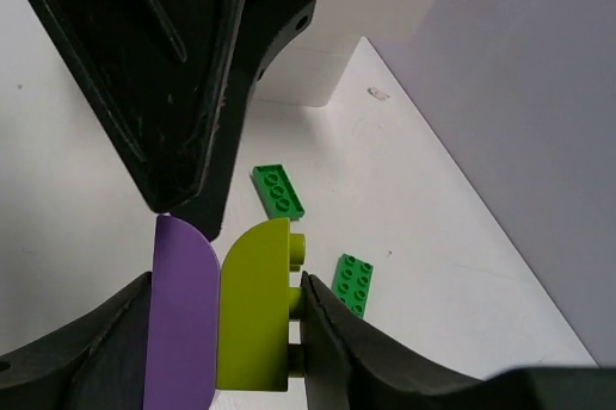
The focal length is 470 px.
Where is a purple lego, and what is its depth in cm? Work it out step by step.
Position in the image: (182, 352)
Edges: (148, 332), (217, 337)
Size in the image = √((217 − 148)² + (337 − 332)²) = 69 px
Physical size ≈ 1.8 cm
Distance from the camera = focal length × physical size ÷ size in the image = 470 × 1.8 ÷ 69 = 12.3 cm
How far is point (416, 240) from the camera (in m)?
0.493
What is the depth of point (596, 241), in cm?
45.1
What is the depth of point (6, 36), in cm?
50.7
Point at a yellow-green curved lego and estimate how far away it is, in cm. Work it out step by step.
Position in the image: (258, 300)
Edges: (257, 390), (265, 221)
Size in the image = √((265 − 257)² + (390 − 221)²) = 169 px
Physical size ≈ 4.6 cm
Distance from the camera = focal length × physical size ÷ size in the image = 470 × 4.6 ÷ 169 = 12.8 cm
